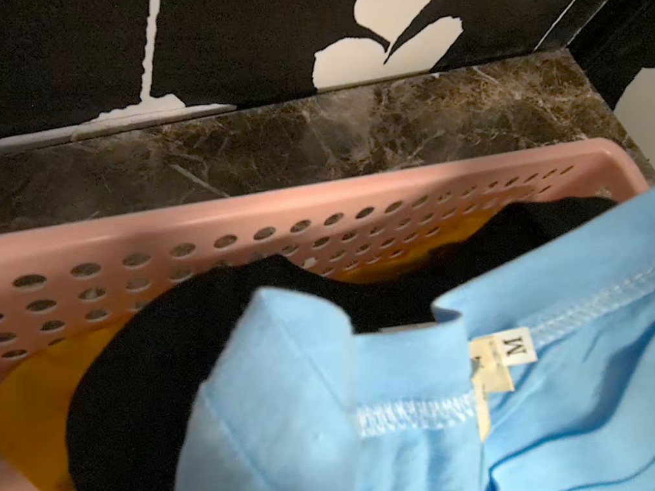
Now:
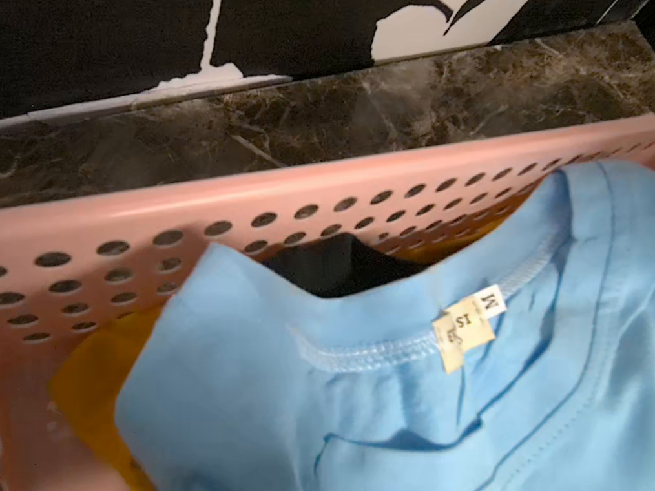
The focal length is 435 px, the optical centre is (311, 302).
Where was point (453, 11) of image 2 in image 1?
[390, 42]
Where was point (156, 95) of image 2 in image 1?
[97, 126]
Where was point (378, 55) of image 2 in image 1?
[320, 84]
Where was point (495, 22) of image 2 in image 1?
[432, 51]
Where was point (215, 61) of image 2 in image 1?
[155, 93]
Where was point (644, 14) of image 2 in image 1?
[577, 41]
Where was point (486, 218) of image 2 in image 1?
[416, 240]
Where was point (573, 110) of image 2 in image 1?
[508, 133]
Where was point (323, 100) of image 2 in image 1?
[263, 129]
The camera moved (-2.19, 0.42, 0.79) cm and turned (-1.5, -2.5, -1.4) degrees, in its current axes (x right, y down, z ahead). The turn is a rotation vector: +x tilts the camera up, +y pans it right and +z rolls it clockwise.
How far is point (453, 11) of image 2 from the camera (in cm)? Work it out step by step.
Match in image 1: (390, 42)
Lens distortion: small, but non-square pixels can throw off triangulation
Estimated depth ≈ 28.2 cm
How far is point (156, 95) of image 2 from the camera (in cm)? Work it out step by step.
Match in image 1: (97, 126)
Lens distortion: small, but non-square pixels can throw off triangulation
Estimated depth ≈ 22.5 cm
